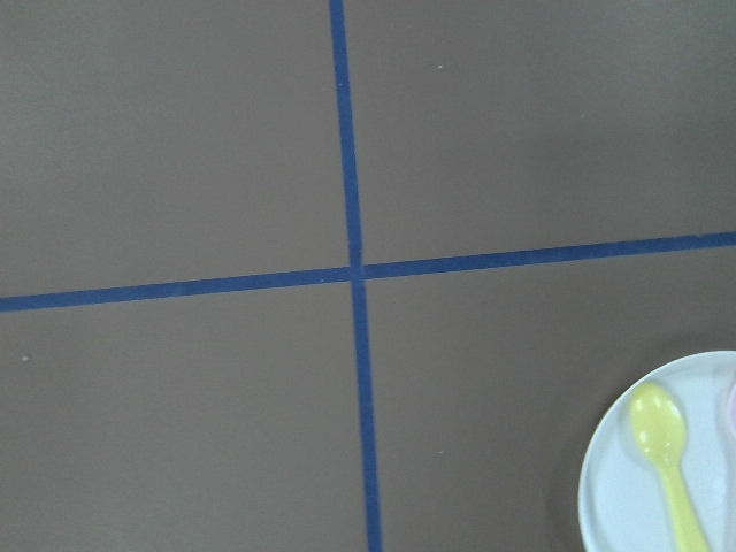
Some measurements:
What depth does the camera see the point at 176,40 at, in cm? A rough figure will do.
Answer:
38cm.
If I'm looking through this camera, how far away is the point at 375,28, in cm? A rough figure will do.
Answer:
38cm.
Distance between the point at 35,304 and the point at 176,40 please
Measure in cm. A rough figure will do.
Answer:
21cm.
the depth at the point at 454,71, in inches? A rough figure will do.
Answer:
15in.
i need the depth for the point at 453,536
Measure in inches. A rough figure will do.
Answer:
14in.
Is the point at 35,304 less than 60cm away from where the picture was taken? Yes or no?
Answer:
Yes.
